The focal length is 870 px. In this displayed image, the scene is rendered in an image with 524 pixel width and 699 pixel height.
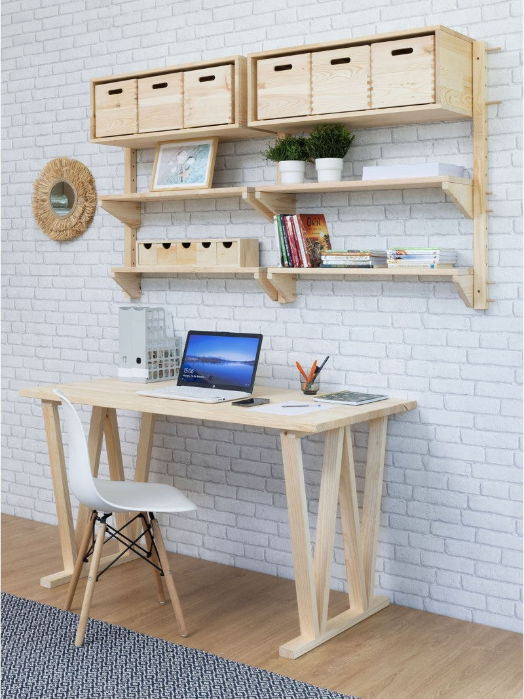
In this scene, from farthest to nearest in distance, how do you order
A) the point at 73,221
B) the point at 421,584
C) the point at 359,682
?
the point at 73,221, the point at 421,584, the point at 359,682

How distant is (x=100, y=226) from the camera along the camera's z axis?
13.7 feet

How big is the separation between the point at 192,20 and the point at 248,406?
5.80 feet

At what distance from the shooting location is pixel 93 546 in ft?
10.4

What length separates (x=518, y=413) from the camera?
3.02m

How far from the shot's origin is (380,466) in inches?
128

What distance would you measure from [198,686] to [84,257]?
7.47 feet

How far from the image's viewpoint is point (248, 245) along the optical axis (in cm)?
354

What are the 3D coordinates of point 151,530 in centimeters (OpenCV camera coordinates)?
(-45, 74, 356)

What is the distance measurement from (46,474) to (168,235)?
4.79 feet

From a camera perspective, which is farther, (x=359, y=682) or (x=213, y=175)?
(x=213, y=175)

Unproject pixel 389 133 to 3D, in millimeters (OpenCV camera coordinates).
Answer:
(476, -805, 3256)

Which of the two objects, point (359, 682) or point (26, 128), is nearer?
point (359, 682)

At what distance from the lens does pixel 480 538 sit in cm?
313

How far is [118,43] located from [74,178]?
2.19ft

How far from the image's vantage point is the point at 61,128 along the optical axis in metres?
4.31

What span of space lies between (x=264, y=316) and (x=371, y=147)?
0.82 meters

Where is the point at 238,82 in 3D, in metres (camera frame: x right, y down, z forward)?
(-0.09, -1.02, 3.33)

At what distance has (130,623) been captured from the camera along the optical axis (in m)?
3.17

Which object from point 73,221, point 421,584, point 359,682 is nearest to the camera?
point 359,682

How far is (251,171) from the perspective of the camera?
3635mm

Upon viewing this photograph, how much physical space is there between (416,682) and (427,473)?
80cm

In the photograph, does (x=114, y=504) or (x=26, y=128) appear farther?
(x=26, y=128)
